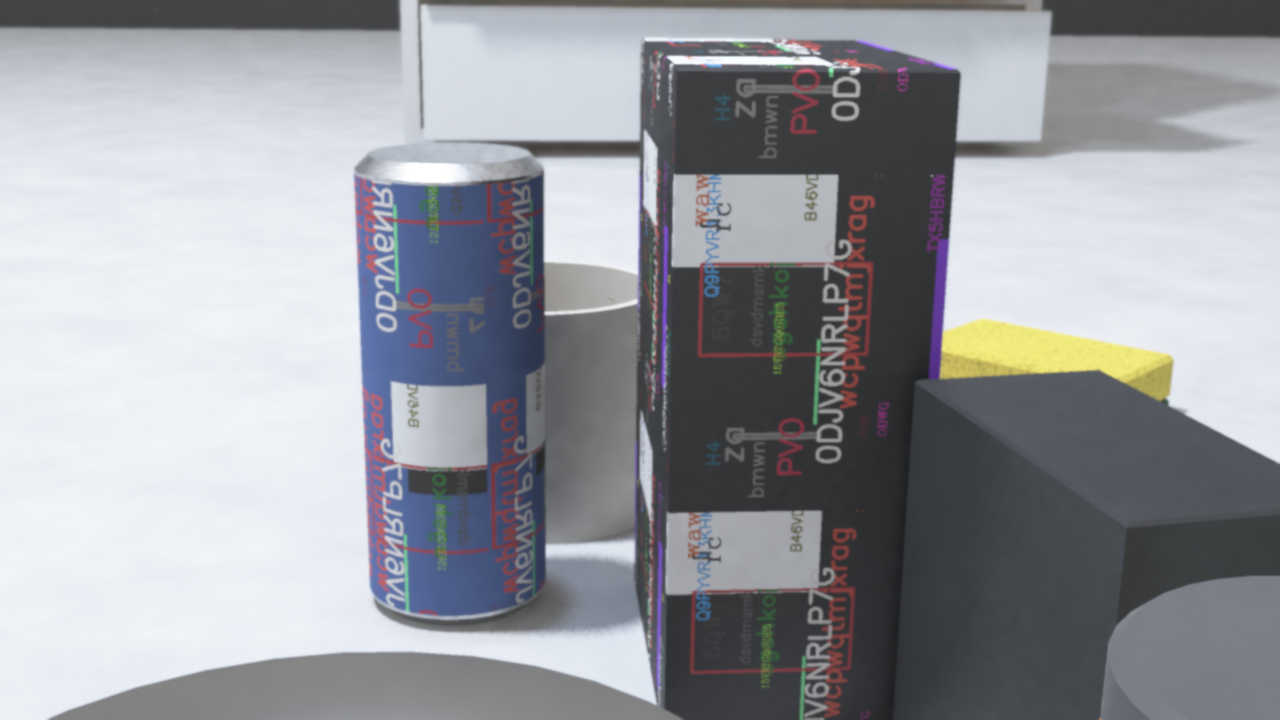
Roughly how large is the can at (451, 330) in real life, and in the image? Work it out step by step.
Actual span ~ 13.8 cm
Endpoints: (448, 142), (456, 625)
Apparent span = sqrt((456 - 448)**2 + (625 - 142)**2) = 483 px
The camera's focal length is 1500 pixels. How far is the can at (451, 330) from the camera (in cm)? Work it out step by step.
Distance = focal length * actual span / apparent span = 1500 * 13.8 / 483 = 42.9 cm
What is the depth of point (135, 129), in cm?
152.6
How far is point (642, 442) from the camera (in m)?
0.428
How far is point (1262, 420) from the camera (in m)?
0.634
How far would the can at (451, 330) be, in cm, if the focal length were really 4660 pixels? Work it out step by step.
Distance = focal length * actual span / apparent span = 4660 * 13.8 / 483 = 133.1 cm
